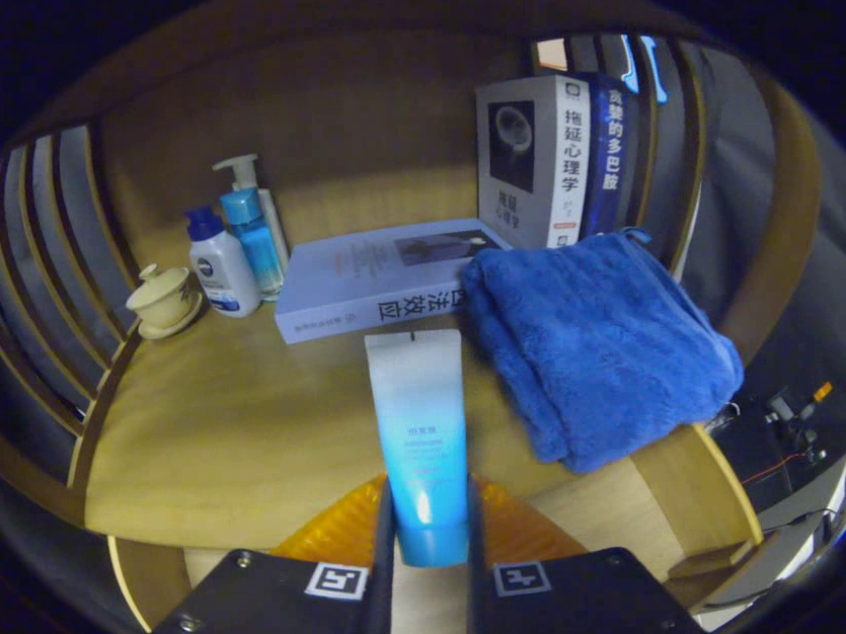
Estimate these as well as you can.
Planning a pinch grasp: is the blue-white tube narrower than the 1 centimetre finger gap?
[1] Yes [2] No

[2] No

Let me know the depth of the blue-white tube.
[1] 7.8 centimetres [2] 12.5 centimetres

[2] 12.5 centimetres

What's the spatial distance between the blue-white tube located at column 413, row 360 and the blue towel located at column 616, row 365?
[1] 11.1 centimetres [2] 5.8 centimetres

[1] 11.1 centimetres

